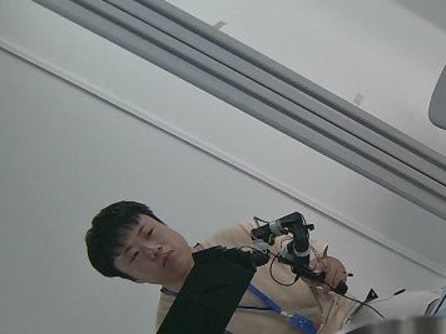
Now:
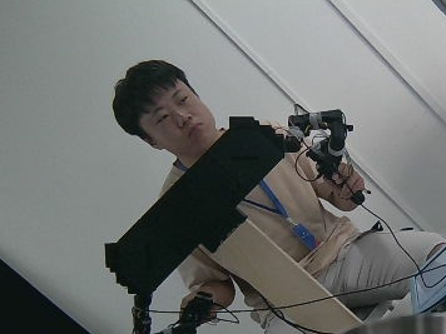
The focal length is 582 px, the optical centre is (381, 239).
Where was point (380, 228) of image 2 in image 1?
[374, 295]
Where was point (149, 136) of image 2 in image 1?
[128, 275]
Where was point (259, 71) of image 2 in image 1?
[223, 163]
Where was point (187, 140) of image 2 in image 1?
[163, 270]
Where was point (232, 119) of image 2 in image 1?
[194, 254]
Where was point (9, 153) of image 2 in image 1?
[10, 311]
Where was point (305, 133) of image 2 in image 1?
[269, 243]
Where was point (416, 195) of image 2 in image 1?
[407, 234]
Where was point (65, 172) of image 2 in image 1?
[67, 313]
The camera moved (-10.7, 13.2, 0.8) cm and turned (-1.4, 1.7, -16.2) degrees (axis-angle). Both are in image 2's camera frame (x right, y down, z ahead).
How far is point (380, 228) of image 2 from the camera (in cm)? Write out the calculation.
In image 1: (374, 295)
Lens distortion: small
Corrected for the turn = (374, 295) rotated by (1.4, -1.7, 16.2) degrees = (344, 274)
Disparity in y = 274 − 228 = 46 px
Pixels from centre = 274 − 239 = 35 px
Depth = (focal length × move down − pixels from centre × move ahead) ÷ disparity = (582 × 13.2 − 35 × 0.8) ÷ 46 = (7682.4 − 28) ÷ 46 = 7654.4 ÷ 46 = 166.4 cm
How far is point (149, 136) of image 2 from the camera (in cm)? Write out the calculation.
In image 1: (128, 275)
Lens distortion: small
Corrected for the turn = (128, 275) rotated by (1.4, -1.7, 16.2) degrees = (109, 186)
Disparity in y = 186 − 136 = 50 px
Pixels from centre = 186 − 239 = -53 px
Depth = (focal length × move down − pixels from centre × move ahead) ÷ disparity = (582 × 13.2 − (-53) × 0.8) ÷ 50 = (7682.4 − (-42.4)) ÷ 50 = 7724.8 ÷ 50 = 154.5 cm
